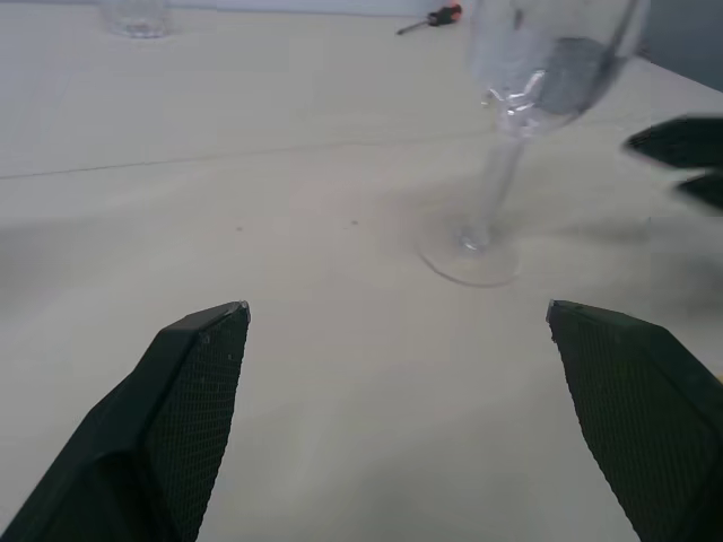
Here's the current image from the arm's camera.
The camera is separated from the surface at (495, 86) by 214 mm.
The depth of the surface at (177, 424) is 65 mm.
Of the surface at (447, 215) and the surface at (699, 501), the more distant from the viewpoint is the surface at (447, 215).
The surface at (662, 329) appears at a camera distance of 75 mm.
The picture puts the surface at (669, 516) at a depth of 65 mm.
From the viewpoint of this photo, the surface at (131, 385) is 64 mm away.
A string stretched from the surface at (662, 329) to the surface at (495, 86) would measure 172 mm.
